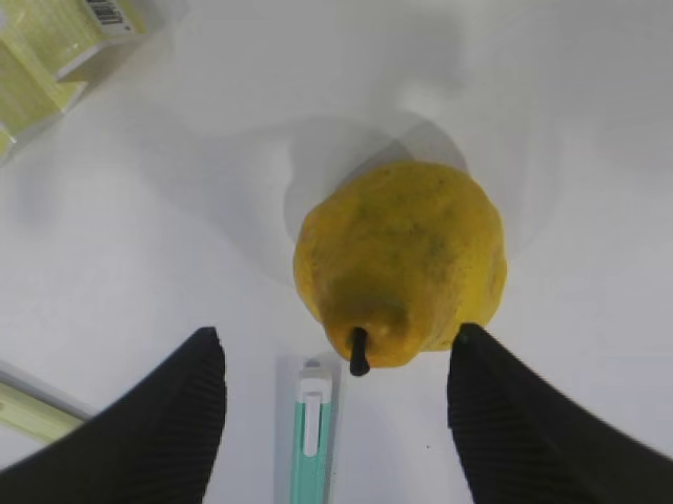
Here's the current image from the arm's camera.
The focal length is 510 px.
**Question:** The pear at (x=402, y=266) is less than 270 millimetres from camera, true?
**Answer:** yes

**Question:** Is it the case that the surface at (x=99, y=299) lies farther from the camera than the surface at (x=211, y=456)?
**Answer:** yes

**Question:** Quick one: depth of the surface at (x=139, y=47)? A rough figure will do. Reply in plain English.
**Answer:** I'd estimate 197 millimetres.

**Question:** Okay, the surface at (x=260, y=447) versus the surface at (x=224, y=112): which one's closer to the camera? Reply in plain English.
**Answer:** It looks like the surface at (x=224, y=112) is nearer.

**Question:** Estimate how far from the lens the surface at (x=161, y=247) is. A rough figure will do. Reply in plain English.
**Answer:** The camera is 217 millimetres from the surface at (x=161, y=247).

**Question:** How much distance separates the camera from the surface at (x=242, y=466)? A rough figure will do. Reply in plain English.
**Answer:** Around 245 millimetres.

